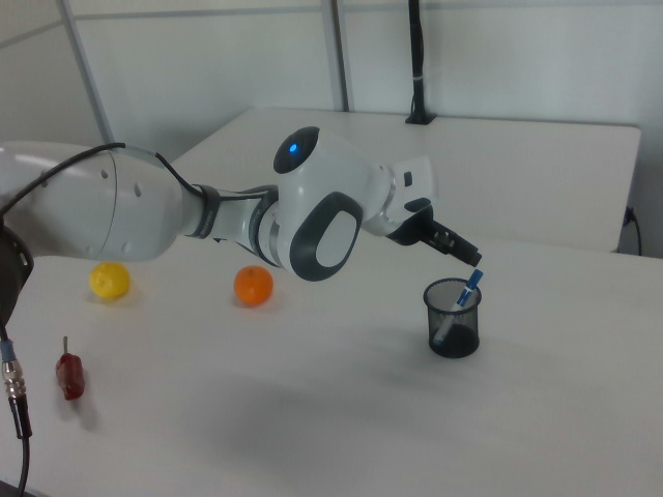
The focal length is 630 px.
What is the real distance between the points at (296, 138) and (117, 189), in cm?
23.4
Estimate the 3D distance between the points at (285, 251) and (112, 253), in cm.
20.9
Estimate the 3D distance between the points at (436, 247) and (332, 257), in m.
0.208
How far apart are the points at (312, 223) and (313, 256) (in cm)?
3.9
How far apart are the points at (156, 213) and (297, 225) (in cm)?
18.1
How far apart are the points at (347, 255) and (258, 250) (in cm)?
11.8
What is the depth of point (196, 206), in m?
0.755
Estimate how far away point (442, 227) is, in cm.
89.0
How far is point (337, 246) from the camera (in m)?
0.747
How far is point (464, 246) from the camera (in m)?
0.864
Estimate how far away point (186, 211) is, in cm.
74.2
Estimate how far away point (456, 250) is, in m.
0.856
